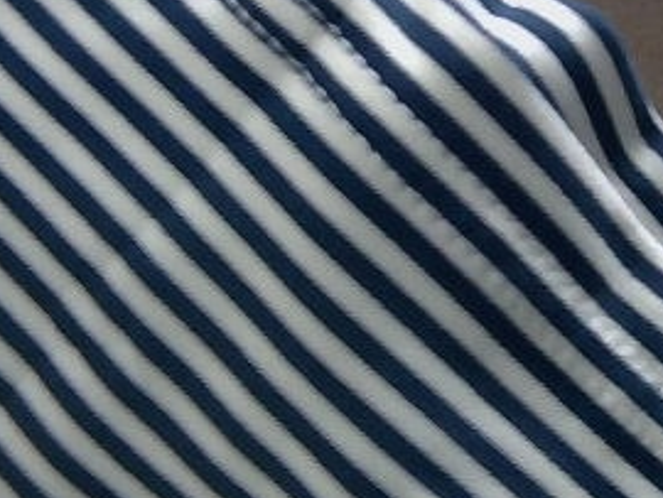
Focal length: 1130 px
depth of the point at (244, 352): 14.8 cm
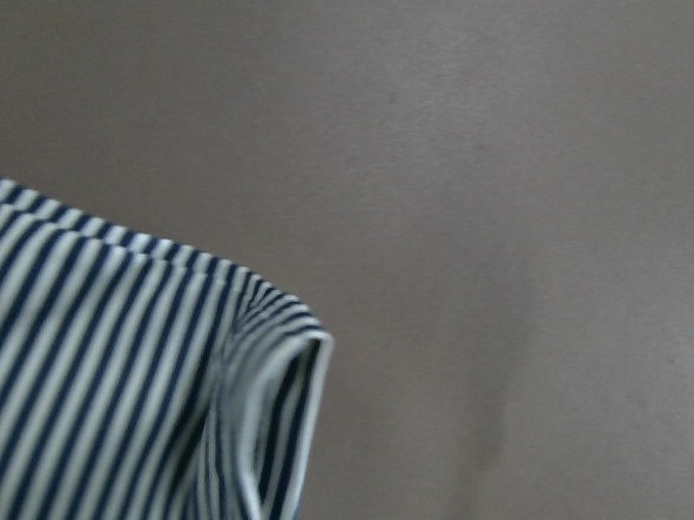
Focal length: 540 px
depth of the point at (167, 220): 15.5 cm
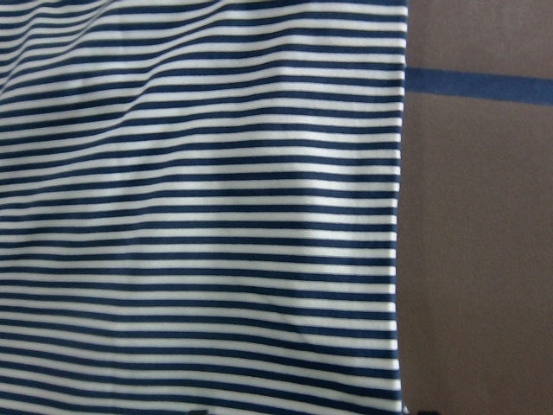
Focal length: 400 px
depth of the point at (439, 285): 15.4 cm
